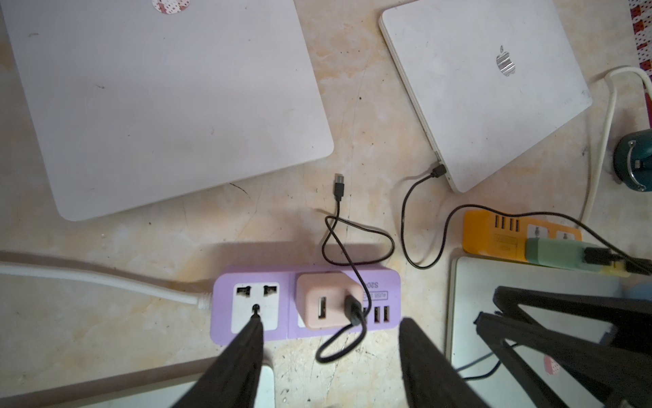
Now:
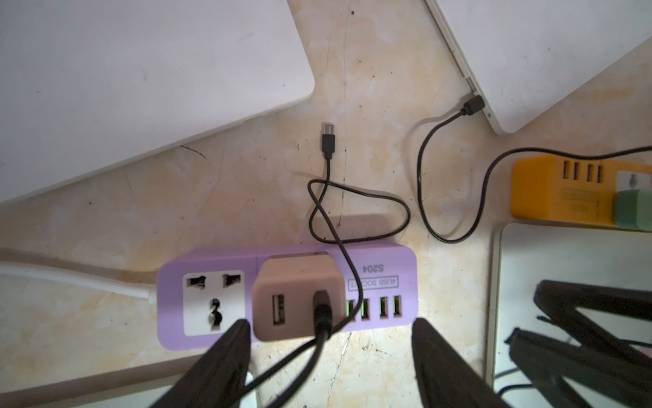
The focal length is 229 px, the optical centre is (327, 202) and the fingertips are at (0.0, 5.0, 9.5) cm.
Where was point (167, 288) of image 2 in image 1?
[221, 294]
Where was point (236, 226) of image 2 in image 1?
[266, 248]
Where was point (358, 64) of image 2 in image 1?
[362, 134]
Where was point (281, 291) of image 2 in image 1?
[324, 294]
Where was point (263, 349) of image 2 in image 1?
[279, 350]
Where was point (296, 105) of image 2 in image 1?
[318, 160]
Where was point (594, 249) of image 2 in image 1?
[515, 276]
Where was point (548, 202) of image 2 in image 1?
[486, 242]
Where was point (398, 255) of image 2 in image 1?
[388, 275]
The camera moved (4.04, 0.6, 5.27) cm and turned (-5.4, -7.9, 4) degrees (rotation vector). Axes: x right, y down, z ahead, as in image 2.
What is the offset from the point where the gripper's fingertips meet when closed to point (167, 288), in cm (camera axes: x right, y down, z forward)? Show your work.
Same point in image 1: (221, 294)
Lens distortion: small
Corrected for the turn = (221, 294) rotated by (5.4, 7.9, -4) degrees = (265, 271)
Disparity in x = 265 - 167 = 98 px
Pixels from centre = 265 - 327 = -62 px
Depth = (focal length * move right - pixels from centre * move ahead) / disparity = (229 * 4.04 - (-62) * 5.27) / 98 = (925.16 - (-326.74)) / 98 = 1251.9 / 98 = 12.8 cm
Right of the camera ≈ -9.0 cm
Down from the camera ≈ 4.5 cm
Offset = (right, down, depth) - fingertips = (-9.0, 4.5, 12.8) - (0.0, 5.0, 9.5) = (-9.0, -0.5, 3.3) cm
If I closed now, would that point be between the fingertips? no
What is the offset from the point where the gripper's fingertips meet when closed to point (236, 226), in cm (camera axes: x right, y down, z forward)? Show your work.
Same point in image 1: (266, 248)
Lens distortion: small
Corrected for the turn = (266, 248) rotated by (5.4, 7.9, -4) degrees = (302, 228)
Disparity in x = 302 - 236 = 66 px
Pixels from centre = 302 - 327 = -25 px
Depth = (focal length * move right - pixels from centre * move ahead) / disparity = (229 * 4.04 - (-25) * 5.27) / 66 = (925.16 - (-131.75)) / 66 = 1056.91 / 66 = 16.0 cm
Right of the camera = (x - centre x) * depth / focal length = (236 - 327) * 16.0 / 229 = -6.4 cm
Down from the camera = (y - centre y) * depth / focal length = (226 - 202) * 16.0 / 229 = 1.7 cm
Offset = (right, down, depth) - fingertips = (-6.4, 1.7, 16.0) - (0.0, 5.0, 9.5) = (-6.4, -3.3, 6.5) cm
If I closed now, would that point be between the fingertips? no
